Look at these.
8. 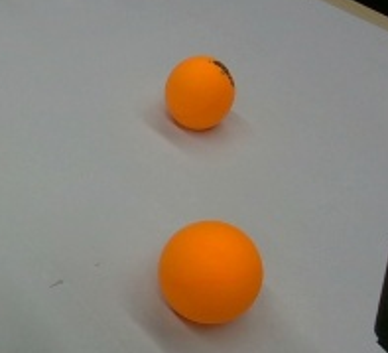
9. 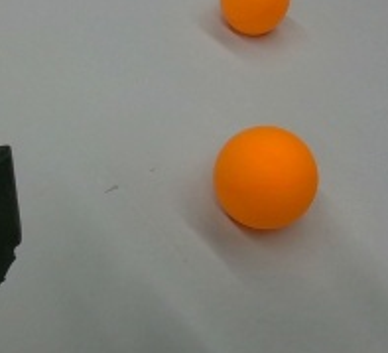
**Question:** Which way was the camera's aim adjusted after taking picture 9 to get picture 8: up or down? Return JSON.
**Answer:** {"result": "up"}

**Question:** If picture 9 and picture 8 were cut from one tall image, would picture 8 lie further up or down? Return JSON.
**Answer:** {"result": "up"}

